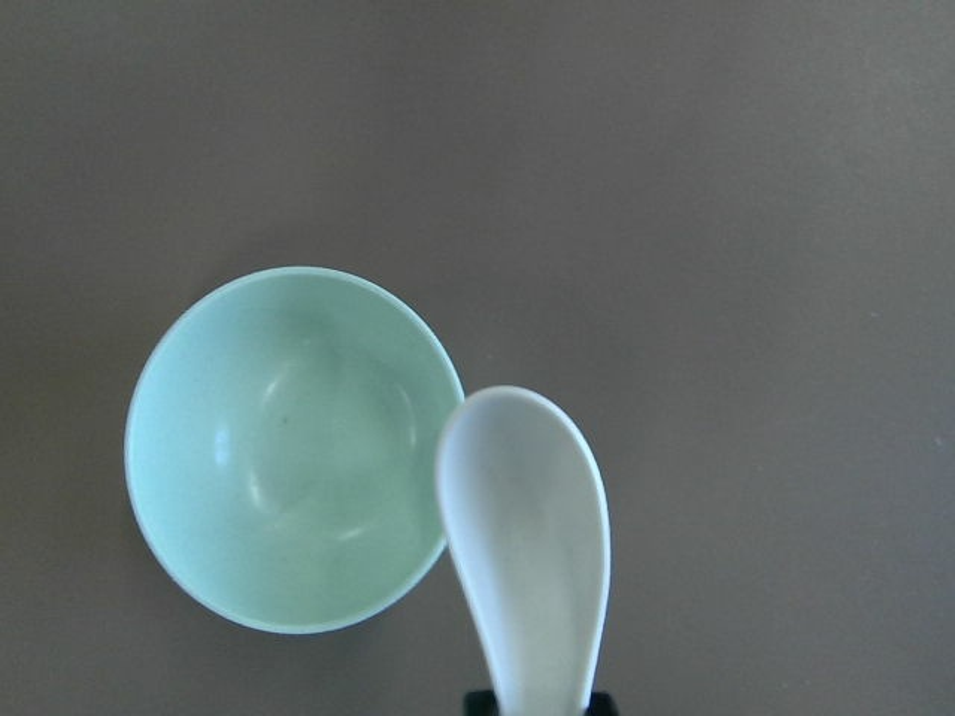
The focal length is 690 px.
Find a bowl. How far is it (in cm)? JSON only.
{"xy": [290, 409], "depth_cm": 30.0}
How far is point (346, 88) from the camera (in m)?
0.322
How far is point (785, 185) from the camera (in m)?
0.291
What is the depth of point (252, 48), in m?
0.330
